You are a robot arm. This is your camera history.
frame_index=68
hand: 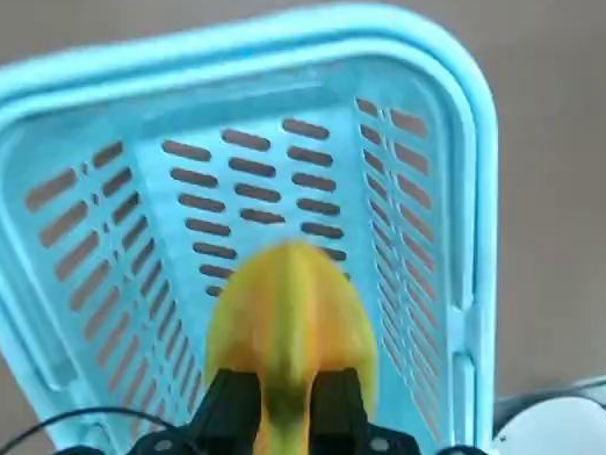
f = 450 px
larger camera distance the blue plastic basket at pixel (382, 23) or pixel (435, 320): pixel (435, 320)
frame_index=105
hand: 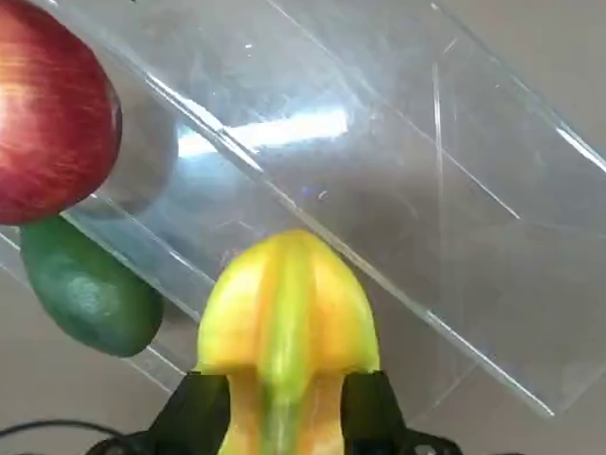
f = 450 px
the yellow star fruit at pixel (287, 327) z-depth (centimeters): 14.7
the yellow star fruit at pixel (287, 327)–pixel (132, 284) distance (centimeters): 12.2
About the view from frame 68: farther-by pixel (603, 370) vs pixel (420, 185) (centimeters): 24.8
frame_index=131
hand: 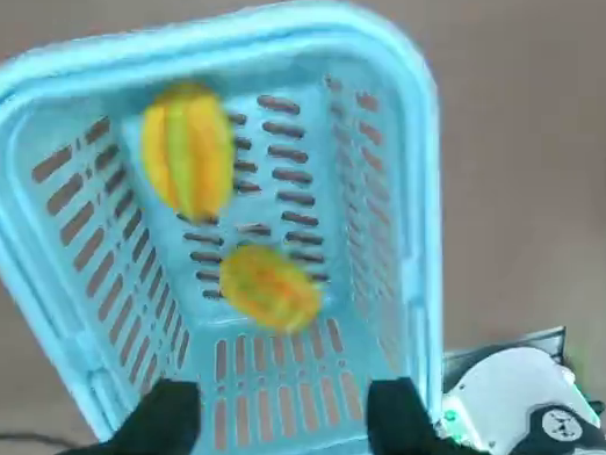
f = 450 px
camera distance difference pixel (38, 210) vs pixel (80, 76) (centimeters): 4.8
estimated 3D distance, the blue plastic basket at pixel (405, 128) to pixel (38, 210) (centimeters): 20.1
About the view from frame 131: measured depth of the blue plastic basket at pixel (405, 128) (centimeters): 22.8
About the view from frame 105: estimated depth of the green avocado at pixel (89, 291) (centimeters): 22.7
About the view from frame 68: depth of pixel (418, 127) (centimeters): 21.8
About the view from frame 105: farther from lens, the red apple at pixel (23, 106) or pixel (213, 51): pixel (213, 51)
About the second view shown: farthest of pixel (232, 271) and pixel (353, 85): pixel (353, 85)
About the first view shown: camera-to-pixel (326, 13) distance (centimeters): 16.5
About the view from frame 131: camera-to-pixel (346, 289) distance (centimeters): 47.1
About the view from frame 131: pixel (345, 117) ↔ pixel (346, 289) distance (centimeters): 19.8
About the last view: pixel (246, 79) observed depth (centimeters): 37.0
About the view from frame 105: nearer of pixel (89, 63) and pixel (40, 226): pixel (89, 63)
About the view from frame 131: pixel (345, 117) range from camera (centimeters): 34.0
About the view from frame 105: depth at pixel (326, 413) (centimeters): 16.1
